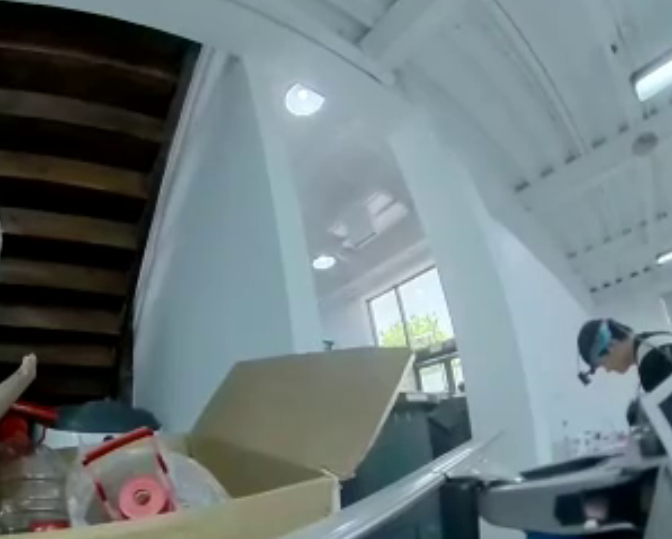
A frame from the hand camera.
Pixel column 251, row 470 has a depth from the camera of 0.54 m.
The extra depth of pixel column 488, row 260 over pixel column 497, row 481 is 1.18 m.
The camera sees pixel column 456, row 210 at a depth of 1.56 m.
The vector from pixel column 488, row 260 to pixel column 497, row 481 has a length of 1.28 m.
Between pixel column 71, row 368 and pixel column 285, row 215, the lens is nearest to pixel column 285, row 215.
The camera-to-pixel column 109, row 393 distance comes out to 1.81 m.
